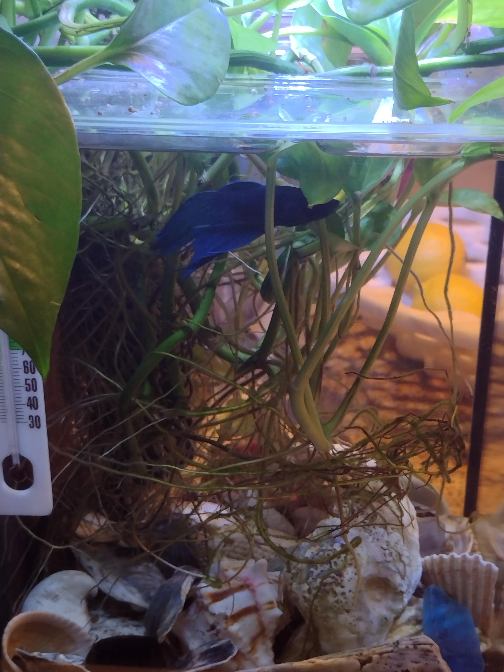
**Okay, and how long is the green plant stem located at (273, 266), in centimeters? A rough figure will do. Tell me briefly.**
10 cm end to end.

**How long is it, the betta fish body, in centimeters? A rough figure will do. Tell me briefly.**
About 6 cm, I think.

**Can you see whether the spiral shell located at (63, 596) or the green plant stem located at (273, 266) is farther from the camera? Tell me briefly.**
The spiral shell sits farther back.

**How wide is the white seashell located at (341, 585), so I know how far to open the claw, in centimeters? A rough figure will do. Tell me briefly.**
Around 4 cm across.

